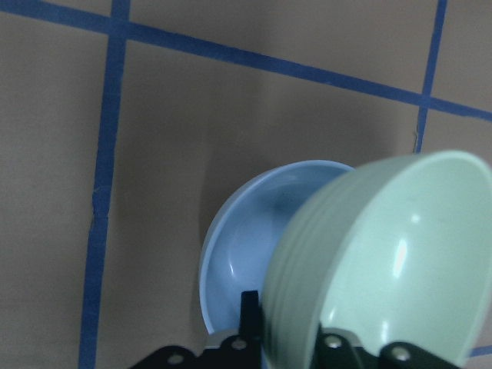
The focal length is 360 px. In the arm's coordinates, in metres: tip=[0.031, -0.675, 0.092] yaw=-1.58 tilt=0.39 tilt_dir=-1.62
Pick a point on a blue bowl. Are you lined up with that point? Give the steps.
Blue bowl: pixel (246, 261)
Going straight down, the gripper lands at: (224, 262)
Gap right in the picture ≈ 0.019 m
Gap up in the picture ≈ -0.005 m
Picture right, in the arm's axes = (cos(yaw), sin(yaw)) = (cos(-1.58), sin(-1.58)) = (-0.009, -1.000)
Picture up, in the arm's axes = (-sin(yaw), cos(yaw)) = (1.000, -0.009)
Move = gap right × picture right + gap up × picture up = 0.019 × (-0.009, -1.000) + (-0.005) × (1.000, -0.009) = (-0.005, -0.019) m
New position = tip + move = (0.031, -0.675) + (-0.005, -0.019) = (0.026, -0.694) m
Length of the move = √((-0.005)² + (-0.019)²) = 0.01965 m
Lined up (within 0.02 m)? 0.01965 < 0.02, so yes
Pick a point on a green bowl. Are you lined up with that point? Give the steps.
Green bowl: pixel (384, 261)
Going straight down, the gripper lands at: (224, 262)
Gap right in the picture ≈ 0.088 m
Gap up in the picture ≈ 0.003 m
Picture right, in the arm's axes = (cos(yaw), sin(yaw)) = (cos(-1.58), sin(-1.58)) = (-0.009, -1.000)
Picture up, in the arm's axes = (-sin(yaw), cos(yaw)) = (1.000, -0.009)
Move = gap right × picture right + gap up × picture up = 0.088 × (-0.009, -1.000) + 0.003 × (1.000, -0.009) = (0.002, -0.088) m
New position = tip + move = (0.031, -0.675) + (0.002, -0.088) = (0.033, -0.763) m
Length of the move = √(0.002² + (-0.088)²) = 0.088 m
Lined up (within 0.02 m)? 0.088 ≥ 0.02, so no
